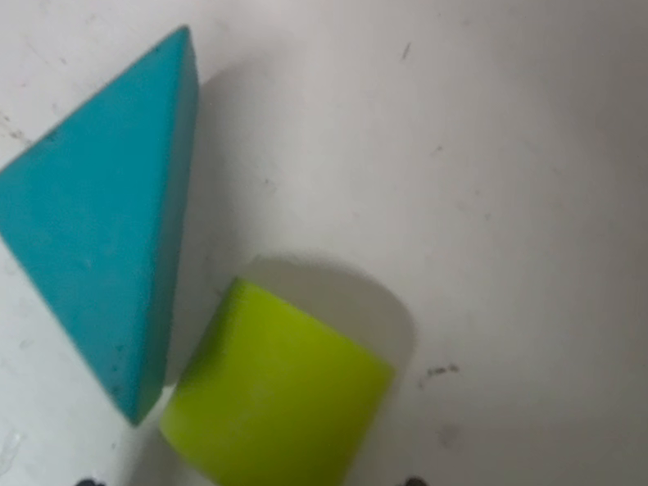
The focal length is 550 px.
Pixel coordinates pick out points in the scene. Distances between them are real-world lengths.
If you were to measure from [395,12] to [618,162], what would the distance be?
0.055 metres

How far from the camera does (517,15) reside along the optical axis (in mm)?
123

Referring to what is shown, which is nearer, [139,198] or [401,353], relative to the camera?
[139,198]

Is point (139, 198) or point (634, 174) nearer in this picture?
point (139, 198)

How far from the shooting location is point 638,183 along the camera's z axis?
125 mm

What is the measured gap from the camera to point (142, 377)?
0.257ft

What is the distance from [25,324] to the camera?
0.101 meters

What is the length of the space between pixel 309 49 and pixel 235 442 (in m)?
0.073

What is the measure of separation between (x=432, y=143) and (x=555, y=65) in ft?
0.105

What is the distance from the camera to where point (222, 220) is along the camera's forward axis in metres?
0.109

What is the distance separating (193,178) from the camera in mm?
108

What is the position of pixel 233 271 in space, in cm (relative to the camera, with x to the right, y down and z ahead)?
(-1.9, 0.5, 10.8)

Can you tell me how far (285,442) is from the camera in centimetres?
9.3

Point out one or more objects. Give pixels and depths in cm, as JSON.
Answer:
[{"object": "teal triangle", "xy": [97, 219], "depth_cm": 7.8}]

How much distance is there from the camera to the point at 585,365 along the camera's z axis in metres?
0.120

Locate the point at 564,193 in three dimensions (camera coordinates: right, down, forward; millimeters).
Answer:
(48, -10, 122)

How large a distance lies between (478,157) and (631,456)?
0.202 ft
